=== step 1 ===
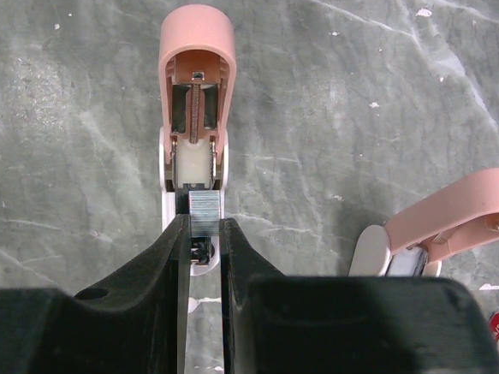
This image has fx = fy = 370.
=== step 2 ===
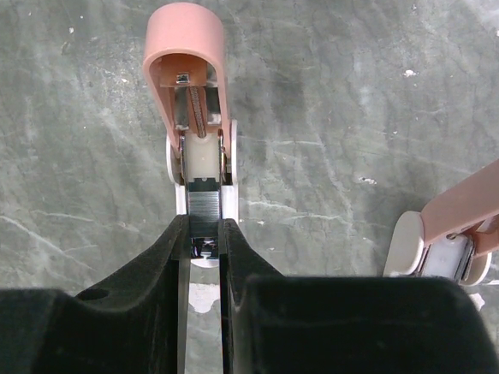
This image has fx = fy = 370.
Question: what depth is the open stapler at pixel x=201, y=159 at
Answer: 148 millimetres

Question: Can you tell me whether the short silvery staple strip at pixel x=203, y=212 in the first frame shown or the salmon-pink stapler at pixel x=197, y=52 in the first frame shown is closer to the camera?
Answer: The salmon-pink stapler

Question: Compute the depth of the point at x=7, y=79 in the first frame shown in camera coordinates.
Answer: 150 millimetres

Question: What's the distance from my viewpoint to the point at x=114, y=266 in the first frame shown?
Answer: 168 millimetres

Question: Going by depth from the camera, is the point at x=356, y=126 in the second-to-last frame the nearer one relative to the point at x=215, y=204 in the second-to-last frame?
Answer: No

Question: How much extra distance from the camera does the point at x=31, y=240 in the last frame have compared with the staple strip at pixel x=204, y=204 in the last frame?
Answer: 27 millimetres

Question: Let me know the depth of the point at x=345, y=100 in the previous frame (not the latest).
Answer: 177 millimetres

